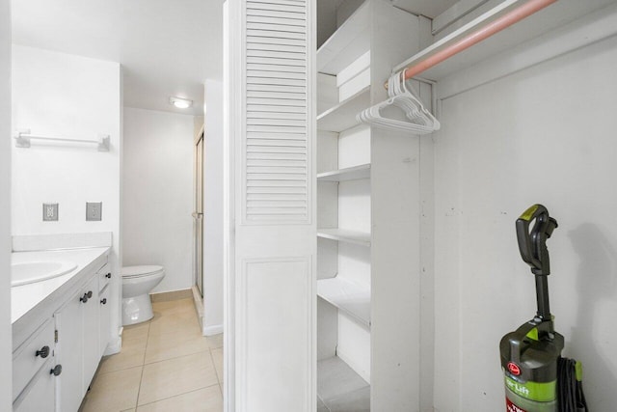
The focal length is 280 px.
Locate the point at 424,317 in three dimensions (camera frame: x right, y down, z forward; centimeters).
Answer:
(64, 61, 152)

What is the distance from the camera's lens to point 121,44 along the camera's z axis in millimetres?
2045

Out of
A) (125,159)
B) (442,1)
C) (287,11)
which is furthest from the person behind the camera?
(125,159)

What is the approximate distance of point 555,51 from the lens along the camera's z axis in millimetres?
1051

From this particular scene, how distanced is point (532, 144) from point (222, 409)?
214cm

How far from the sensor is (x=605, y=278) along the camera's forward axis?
3.15 feet

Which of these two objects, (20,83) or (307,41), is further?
(20,83)

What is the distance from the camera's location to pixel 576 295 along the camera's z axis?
103 cm

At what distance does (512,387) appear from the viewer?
36.0 inches

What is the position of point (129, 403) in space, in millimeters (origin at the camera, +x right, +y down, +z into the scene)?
(-1091, 1206, 1688)

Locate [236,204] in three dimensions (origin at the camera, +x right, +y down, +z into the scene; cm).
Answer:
(-27, -1, 104)

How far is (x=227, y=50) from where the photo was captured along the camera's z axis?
41.4 inches

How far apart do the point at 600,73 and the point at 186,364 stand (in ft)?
9.24

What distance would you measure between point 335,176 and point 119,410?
1914mm

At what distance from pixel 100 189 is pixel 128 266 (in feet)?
4.49

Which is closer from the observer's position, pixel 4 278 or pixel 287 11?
pixel 4 278

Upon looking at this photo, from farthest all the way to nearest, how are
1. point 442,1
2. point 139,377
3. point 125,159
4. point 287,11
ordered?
point 125,159 → point 139,377 → point 442,1 → point 287,11

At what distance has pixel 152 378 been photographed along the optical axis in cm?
193

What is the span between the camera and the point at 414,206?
1501 millimetres

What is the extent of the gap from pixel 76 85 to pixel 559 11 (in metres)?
2.99

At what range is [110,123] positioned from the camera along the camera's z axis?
2287 mm

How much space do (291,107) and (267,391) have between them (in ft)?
3.53
